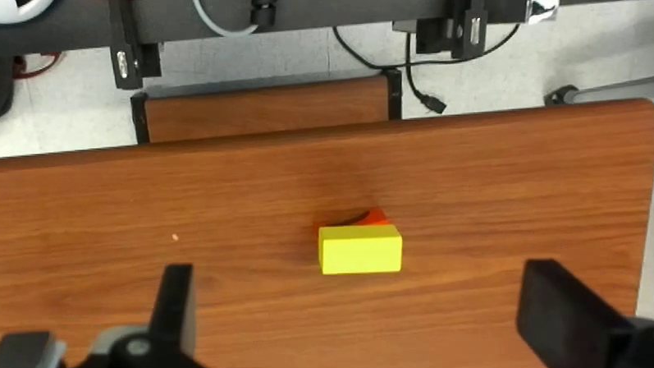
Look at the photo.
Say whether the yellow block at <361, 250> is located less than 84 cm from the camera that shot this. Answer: Yep
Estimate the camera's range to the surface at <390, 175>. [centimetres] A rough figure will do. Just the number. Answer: 51
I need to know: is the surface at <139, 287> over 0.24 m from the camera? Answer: Yep
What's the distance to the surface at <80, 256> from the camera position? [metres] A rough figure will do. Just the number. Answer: 0.50
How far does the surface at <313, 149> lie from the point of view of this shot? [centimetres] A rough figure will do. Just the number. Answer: 50
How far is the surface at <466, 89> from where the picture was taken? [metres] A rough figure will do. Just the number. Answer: 1.33
